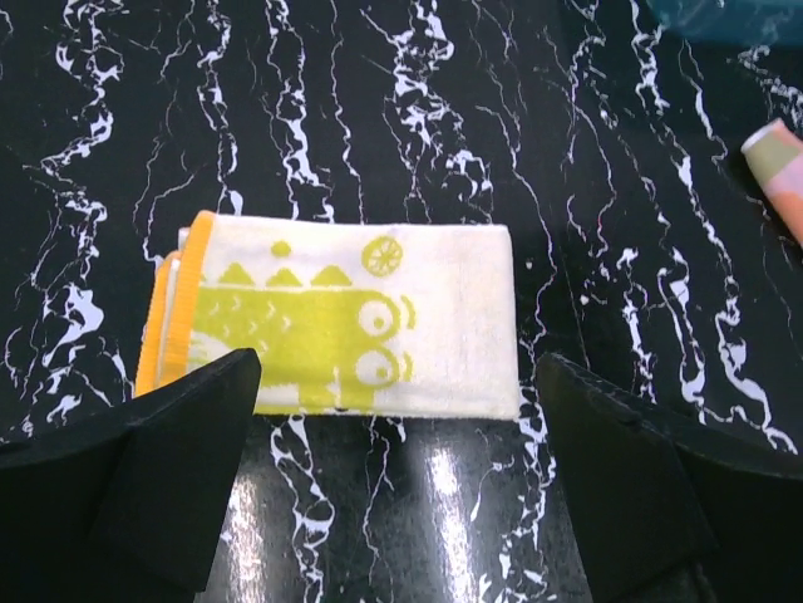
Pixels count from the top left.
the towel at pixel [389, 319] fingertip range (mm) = 190
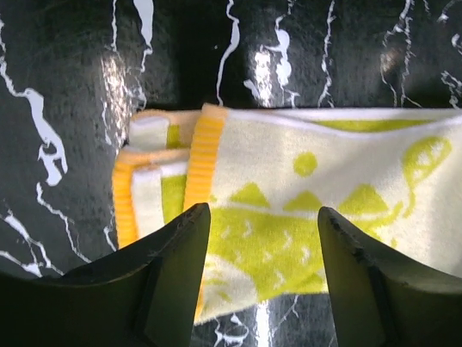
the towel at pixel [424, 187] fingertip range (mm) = 123
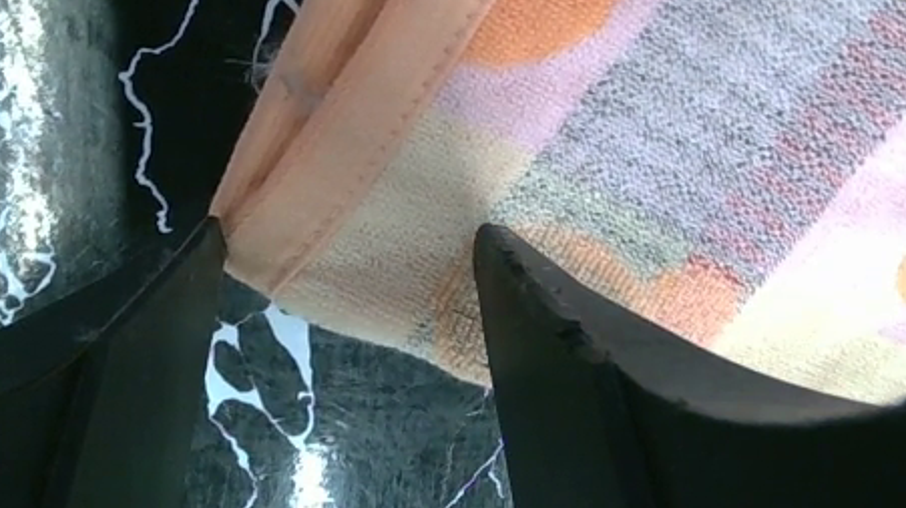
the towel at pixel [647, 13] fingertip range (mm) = 71
